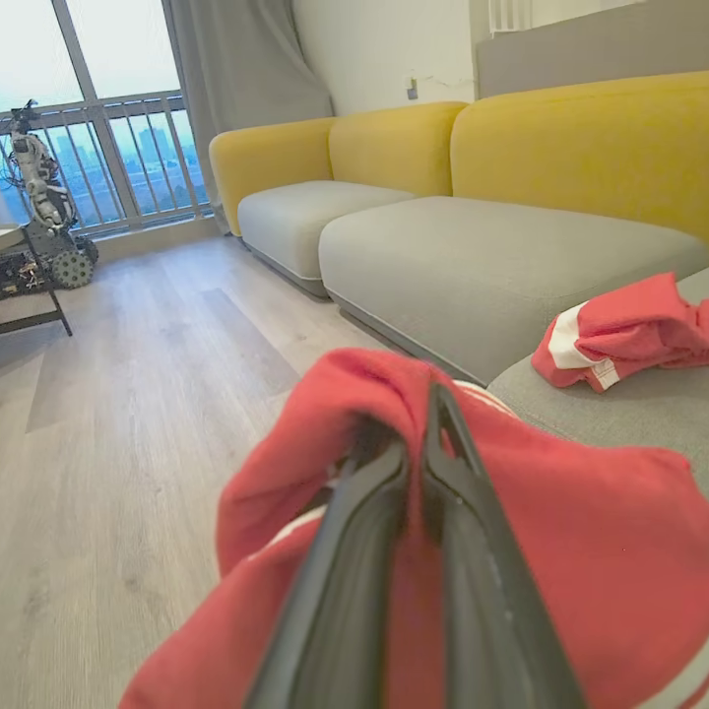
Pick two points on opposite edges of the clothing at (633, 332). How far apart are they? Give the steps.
Actual span ≈ 9.3 cm
Edge pixels: (623, 287), (641, 369)
Apparent span = √((641 - 623)² + (369 - 287)²) = 84 px
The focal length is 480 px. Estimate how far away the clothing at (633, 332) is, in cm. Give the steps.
Distance = focal length × actual span / apparent span = 480 × 9.3 / 84 = 53.1 cm
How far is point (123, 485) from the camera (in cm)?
107.0
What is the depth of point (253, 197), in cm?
255.5
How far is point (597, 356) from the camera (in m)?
0.526
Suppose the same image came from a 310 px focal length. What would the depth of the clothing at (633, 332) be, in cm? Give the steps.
Distance = focal length × actual span / apparent span = 310 × 9.3 / 84 = 34.3 cm
